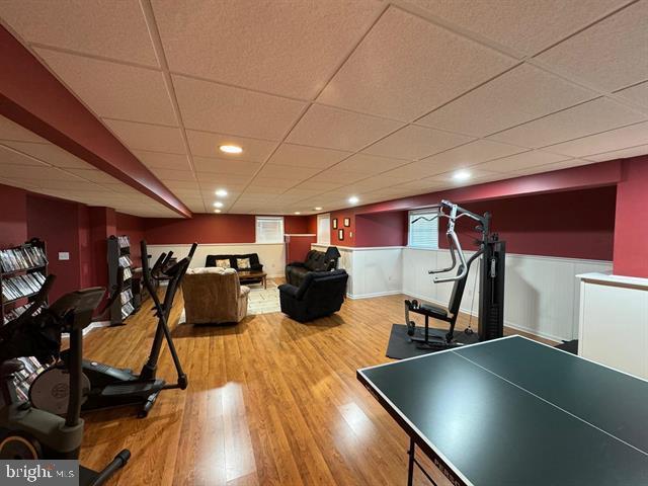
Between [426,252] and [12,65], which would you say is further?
[426,252]

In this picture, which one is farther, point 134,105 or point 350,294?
point 350,294

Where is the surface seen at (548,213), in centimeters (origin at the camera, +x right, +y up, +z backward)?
(317, 42, -372)

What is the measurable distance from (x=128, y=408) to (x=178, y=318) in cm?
251

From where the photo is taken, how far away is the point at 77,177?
217 cm

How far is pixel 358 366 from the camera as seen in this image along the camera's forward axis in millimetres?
2973

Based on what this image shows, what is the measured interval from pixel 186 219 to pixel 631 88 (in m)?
8.72

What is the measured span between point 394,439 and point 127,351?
332 cm

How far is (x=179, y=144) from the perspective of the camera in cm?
186

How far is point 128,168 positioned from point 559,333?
530cm

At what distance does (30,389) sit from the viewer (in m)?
1.69

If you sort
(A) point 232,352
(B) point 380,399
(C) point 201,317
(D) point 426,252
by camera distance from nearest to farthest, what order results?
(B) point 380,399, (A) point 232,352, (C) point 201,317, (D) point 426,252

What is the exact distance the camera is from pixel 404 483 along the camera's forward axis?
1.58 m

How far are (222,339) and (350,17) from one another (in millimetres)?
3928

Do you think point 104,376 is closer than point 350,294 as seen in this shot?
Yes

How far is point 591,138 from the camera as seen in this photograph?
1.76 metres

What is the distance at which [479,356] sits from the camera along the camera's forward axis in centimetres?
171

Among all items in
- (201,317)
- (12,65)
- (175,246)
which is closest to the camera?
(12,65)

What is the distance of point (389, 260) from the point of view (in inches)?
251

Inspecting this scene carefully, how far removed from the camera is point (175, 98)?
4.03ft

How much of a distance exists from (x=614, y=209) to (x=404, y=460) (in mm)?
3730

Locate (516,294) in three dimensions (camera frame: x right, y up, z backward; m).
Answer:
(3.00, -0.80, -4.09)

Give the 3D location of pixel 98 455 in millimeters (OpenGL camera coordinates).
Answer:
(-1516, -1428, -1771)
